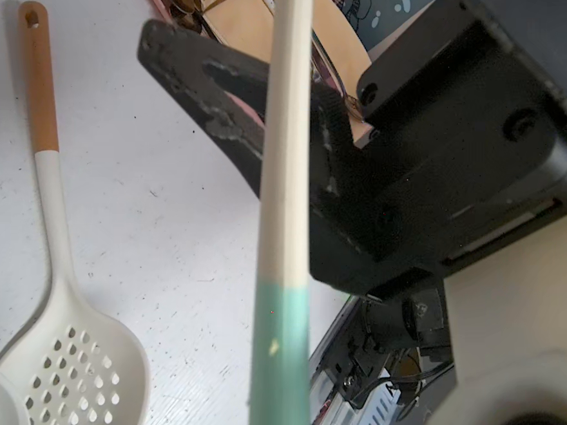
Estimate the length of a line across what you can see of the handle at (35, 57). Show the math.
Actual span: about 12.0 cm
Edges: (31, 0), (44, 150)
Span in pixels = sqrt((44 - 31)^2 + (150 - 0)^2) = 151 px
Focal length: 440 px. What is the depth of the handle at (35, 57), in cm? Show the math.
Depth = focal length * actual span / span in pixels = 440 * 12.0 / 151 = 35.0 cm
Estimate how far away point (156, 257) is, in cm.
39.0
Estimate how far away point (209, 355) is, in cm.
39.5
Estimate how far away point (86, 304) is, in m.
0.327
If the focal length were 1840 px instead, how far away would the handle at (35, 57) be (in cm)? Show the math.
Depth = focal length * actual span / span in pixels = 1840 * 12.0 / 151 = 146.2 cm
